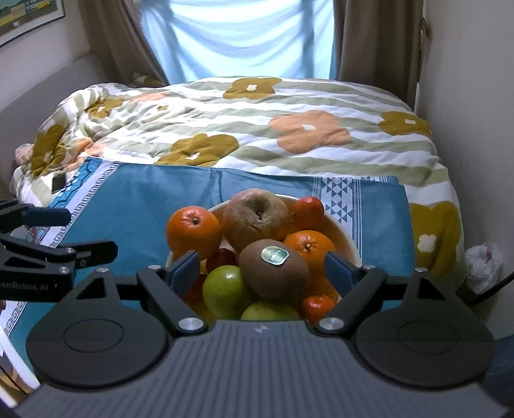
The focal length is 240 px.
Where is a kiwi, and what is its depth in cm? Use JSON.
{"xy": [272, 268], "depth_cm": 18.0}
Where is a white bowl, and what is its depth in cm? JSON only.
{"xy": [348, 239], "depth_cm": 24.1}
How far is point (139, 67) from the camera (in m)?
1.47
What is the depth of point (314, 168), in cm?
68.2
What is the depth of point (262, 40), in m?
1.30
